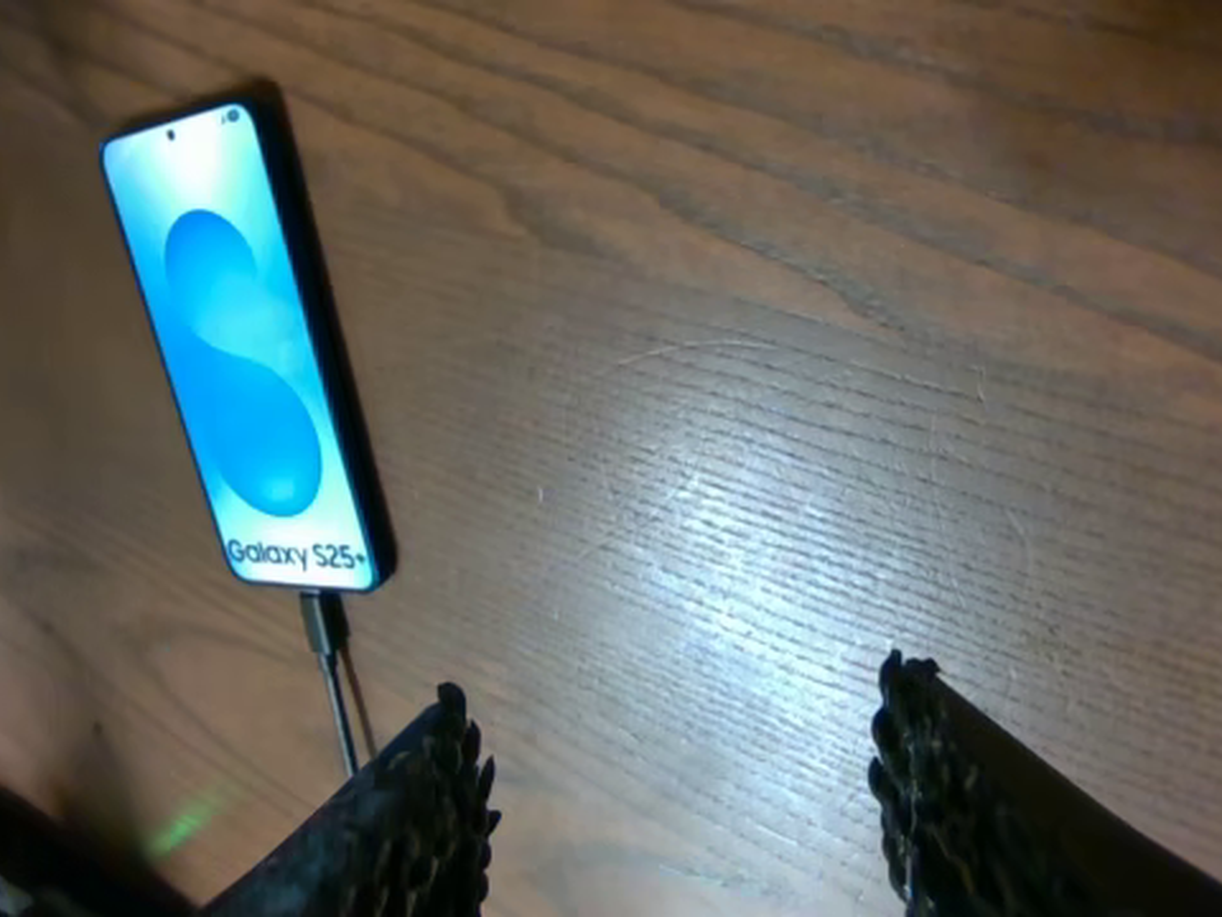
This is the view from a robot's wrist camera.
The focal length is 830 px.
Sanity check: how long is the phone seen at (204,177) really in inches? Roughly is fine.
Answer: Approx. 6 inches
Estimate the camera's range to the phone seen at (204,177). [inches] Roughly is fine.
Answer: Approx. 10 inches
